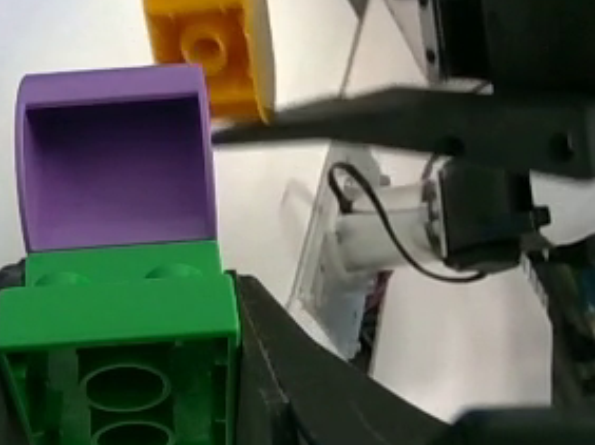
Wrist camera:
Q1. Depth comparison between the point at (342, 201) and the point at (235, 424): which is farther?
A1. the point at (342, 201)

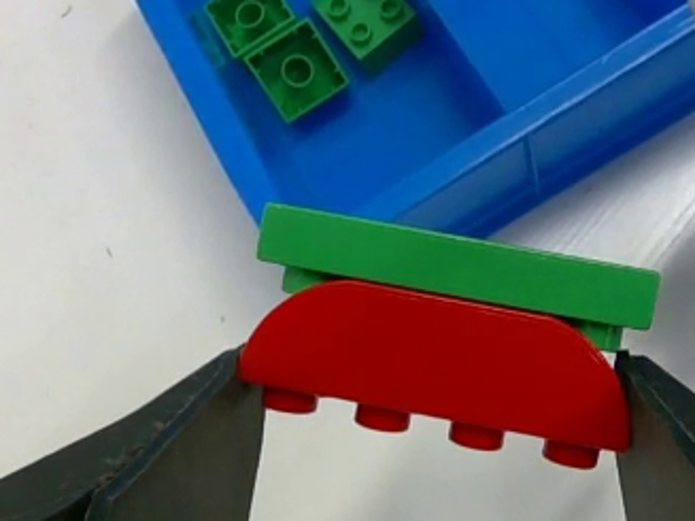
Q2. Depth comparison between the point at (243, 20) and the point at (466, 324): which is farther?
A2. the point at (243, 20)

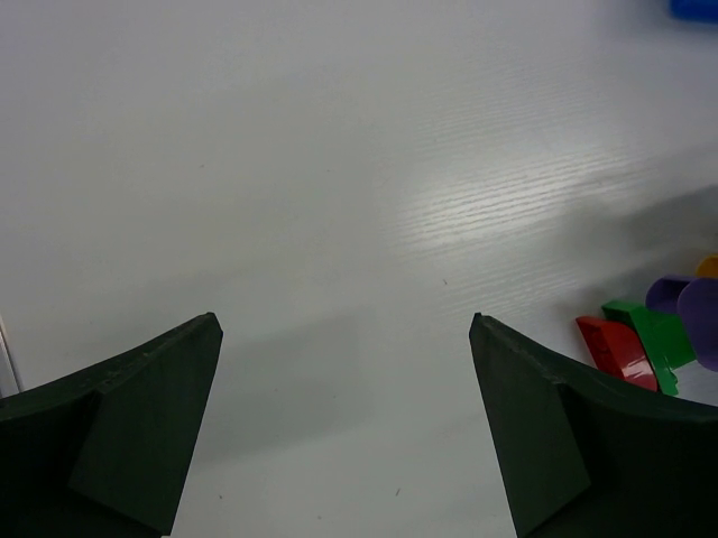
Q3. Depth comparison between the point at (607, 487) and the point at (530, 142): which is farther?
A3. the point at (530, 142)

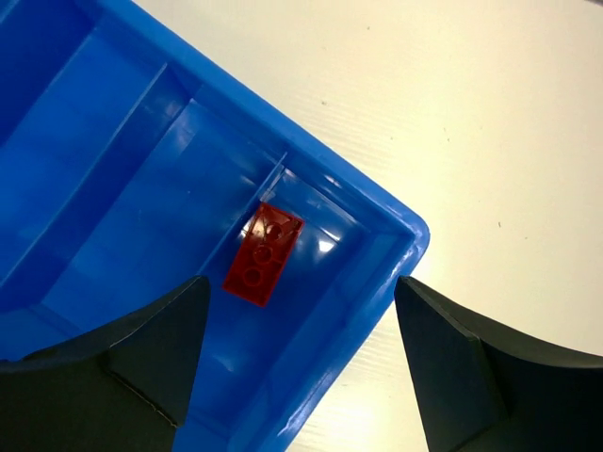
Q4. Depth comparison between the point at (71, 70) and the point at (421, 250): which is farther?
A4. the point at (71, 70)

